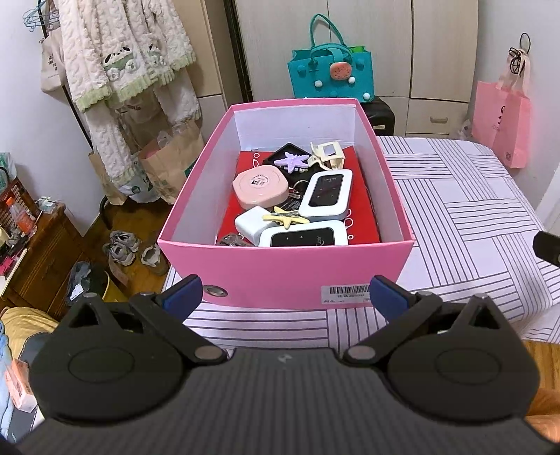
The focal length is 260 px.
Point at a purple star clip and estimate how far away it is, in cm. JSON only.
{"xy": [292, 161], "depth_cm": 38.0}
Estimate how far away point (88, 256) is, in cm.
90.1
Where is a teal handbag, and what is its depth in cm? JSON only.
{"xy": [331, 70], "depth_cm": 78.1}
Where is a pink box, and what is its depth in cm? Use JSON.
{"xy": [288, 277], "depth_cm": 21.2}
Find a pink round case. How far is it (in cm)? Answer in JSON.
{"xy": [261, 185], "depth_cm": 35.8}
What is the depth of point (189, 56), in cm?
91.0
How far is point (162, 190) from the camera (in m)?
1.121
